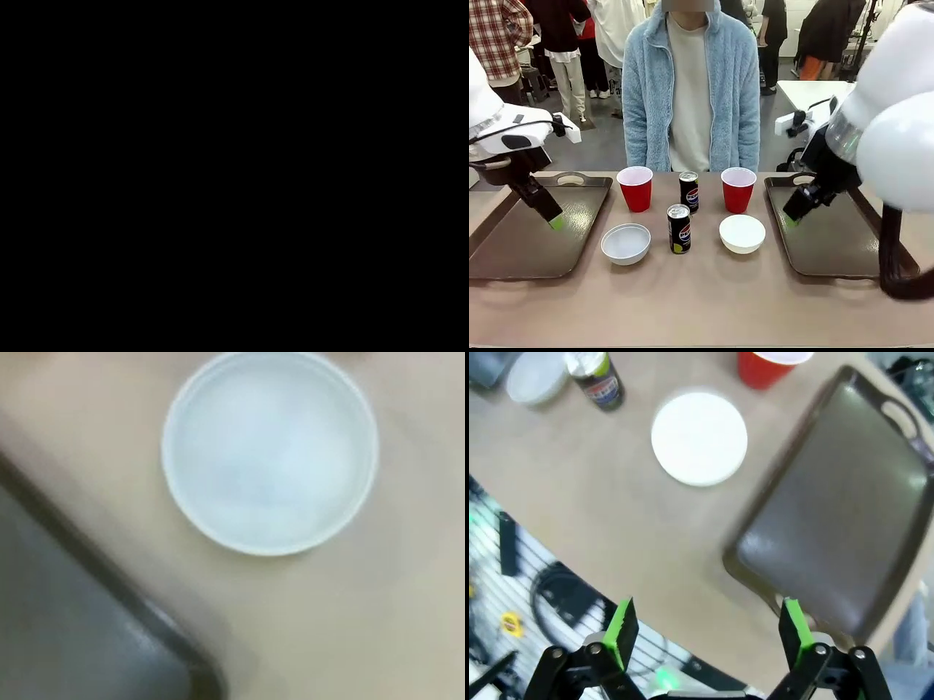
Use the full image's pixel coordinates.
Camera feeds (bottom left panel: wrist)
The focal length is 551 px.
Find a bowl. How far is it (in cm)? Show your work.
Location: (272, 445)
Opposite edges: (193, 373), (346, 526)
Span in the image = √((346 - 193)² + (526 - 373)²) = 216 px
True span ≈ 12.8 cm
Distance = focal length · true span / span in the image = 551 · 12.8 / 216 = 32.7 cm
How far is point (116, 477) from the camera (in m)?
0.32
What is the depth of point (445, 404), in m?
0.34
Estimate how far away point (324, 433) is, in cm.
32.5
